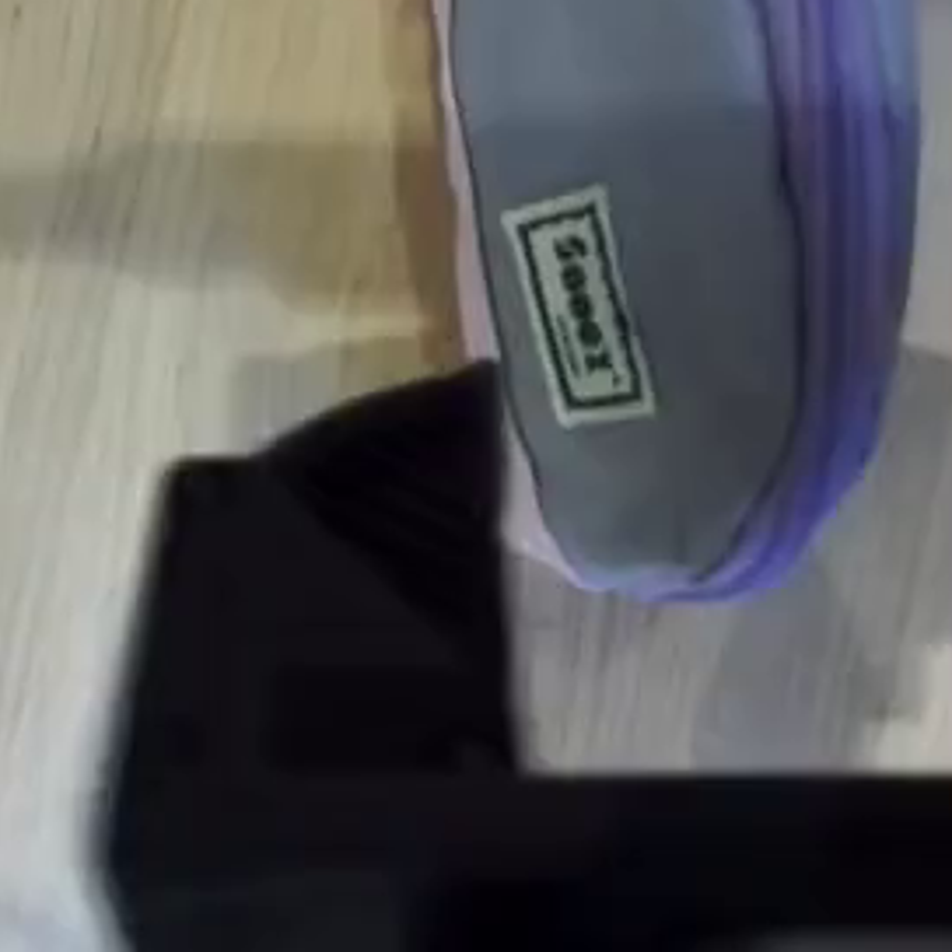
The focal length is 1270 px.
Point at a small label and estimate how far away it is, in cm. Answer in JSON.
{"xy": [561, 229], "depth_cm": 21.6}
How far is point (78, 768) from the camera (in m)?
0.271
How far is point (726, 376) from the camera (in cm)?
19.6
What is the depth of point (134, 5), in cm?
27.4
